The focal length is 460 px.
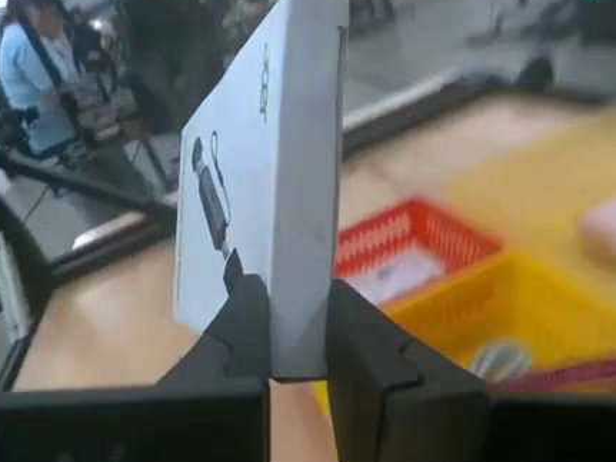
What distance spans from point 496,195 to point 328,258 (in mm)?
414

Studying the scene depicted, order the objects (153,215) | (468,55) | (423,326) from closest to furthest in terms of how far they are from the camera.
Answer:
(423,326) → (153,215) → (468,55)

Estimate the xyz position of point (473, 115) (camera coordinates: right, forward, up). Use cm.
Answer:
(22.6, 67.1, 15.9)

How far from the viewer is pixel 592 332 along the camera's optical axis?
10.63 inches

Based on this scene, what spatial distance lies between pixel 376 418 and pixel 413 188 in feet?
1.624

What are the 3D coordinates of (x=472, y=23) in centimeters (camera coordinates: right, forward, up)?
(133.6, 400.2, 170.3)

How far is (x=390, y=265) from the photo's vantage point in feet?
1.315

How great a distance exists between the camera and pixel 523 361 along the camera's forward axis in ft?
0.932

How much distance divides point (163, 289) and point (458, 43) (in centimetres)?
367.5

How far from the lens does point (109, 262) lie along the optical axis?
2.134 feet

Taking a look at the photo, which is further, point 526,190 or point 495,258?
point 526,190

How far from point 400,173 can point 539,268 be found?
0.313m

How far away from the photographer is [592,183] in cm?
42.9

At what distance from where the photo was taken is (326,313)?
9.4cm

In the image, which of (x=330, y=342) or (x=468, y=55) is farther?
(x=468, y=55)

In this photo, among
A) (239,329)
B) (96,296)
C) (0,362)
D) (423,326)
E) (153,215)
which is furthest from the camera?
(153,215)

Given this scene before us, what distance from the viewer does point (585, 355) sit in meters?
0.279

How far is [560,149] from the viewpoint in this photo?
0.466 meters

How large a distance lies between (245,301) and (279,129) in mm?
38

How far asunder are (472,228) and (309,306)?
27.8 cm

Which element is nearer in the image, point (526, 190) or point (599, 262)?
point (599, 262)

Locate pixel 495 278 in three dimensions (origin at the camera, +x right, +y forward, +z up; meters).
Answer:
(0.117, 0.309, -0.030)

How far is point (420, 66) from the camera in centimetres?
350.2
